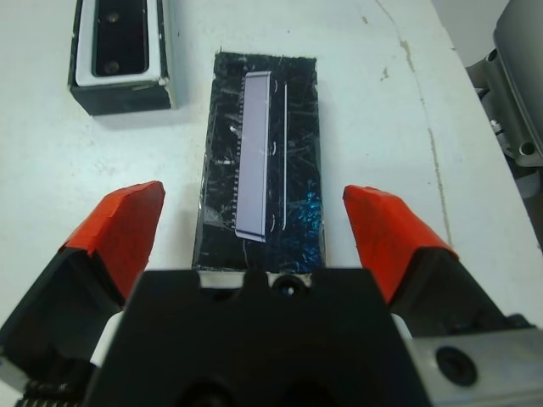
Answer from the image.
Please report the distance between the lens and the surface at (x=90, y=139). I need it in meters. 0.140 meters.
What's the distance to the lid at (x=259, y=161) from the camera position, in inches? 4.5 inches.
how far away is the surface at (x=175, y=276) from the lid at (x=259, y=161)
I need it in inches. 2.8 inches.
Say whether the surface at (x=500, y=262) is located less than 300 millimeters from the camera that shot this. Yes.
